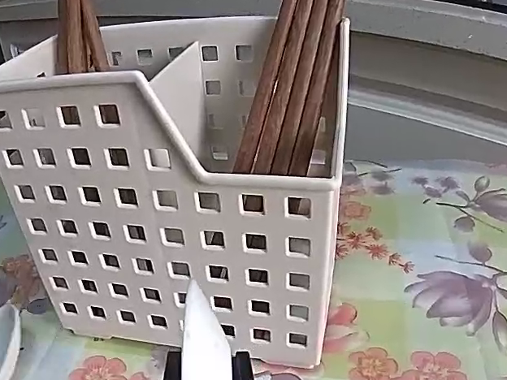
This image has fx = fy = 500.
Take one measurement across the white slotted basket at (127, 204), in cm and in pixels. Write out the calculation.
Real size ~ 15.9 cm
Edges: (145, 341), (158, 22)
Size in pixels = sqrt((158 - 145)**2 + (341 - 22)**2) = 319 px
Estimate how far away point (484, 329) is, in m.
0.238
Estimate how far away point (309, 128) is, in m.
0.207
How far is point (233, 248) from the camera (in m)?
0.197
